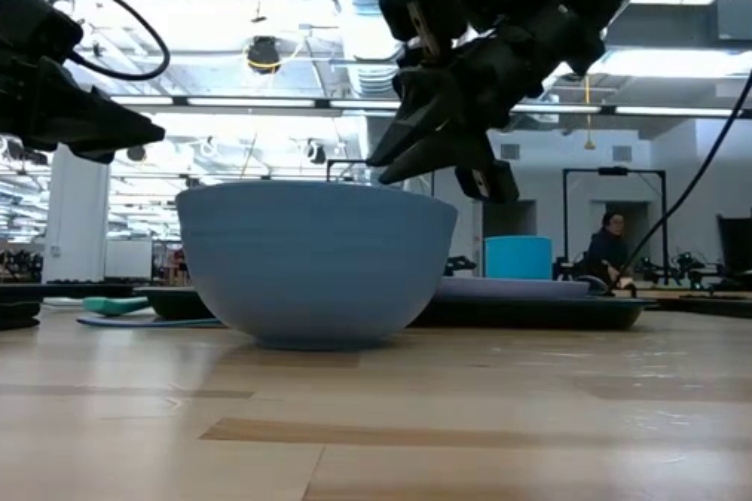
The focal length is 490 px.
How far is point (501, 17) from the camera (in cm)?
40.8
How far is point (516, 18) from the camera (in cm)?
37.9
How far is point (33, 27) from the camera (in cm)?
36.5
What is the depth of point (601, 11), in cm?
39.4
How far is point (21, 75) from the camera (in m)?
0.34
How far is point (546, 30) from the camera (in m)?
0.37
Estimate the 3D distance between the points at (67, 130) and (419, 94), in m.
0.26
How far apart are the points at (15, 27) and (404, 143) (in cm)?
30.6
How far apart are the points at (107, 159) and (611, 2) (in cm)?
47.1
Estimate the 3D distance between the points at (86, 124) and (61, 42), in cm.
9.2
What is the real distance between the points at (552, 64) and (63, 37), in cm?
39.8
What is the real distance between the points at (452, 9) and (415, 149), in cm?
10.3
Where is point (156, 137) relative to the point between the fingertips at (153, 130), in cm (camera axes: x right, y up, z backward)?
-0.3, -0.4, -1.2
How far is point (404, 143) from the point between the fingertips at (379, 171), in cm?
2.8
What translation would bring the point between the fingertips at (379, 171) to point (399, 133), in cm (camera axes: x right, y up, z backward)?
1.4, 2.6, 0.7
